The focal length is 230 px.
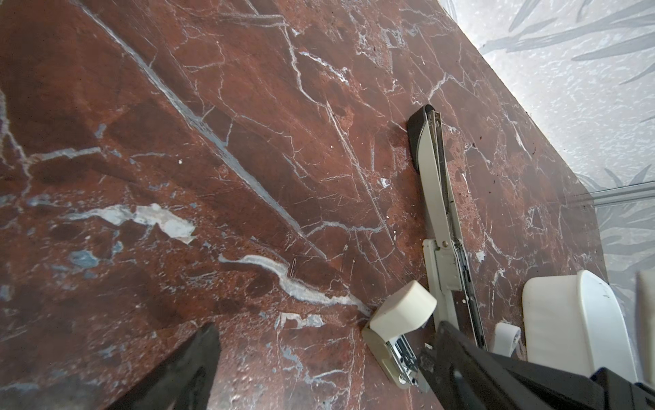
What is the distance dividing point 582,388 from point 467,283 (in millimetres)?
110

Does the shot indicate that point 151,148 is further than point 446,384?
Yes

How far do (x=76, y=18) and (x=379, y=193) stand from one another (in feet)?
0.771

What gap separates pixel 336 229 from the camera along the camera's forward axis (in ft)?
0.632

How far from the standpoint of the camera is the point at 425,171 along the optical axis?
0.813 ft

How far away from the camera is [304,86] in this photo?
8.10 inches

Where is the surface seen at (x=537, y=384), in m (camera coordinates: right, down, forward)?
(0.111, 0.089, 0.120)

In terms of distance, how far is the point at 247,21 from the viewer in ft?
0.622

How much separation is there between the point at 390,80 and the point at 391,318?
24.6 cm

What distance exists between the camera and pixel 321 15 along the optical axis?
23.6 centimetres

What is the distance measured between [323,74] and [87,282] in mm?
218

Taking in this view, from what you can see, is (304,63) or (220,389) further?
(304,63)

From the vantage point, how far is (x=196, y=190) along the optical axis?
145mm

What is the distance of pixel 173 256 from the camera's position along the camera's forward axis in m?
0.132

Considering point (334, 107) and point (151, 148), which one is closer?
point (151, 148)

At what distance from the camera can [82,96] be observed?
0.414ft

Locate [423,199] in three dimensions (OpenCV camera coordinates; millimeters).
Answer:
(110, -5, 261)

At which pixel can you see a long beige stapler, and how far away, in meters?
(433, 191), 0.239 meters
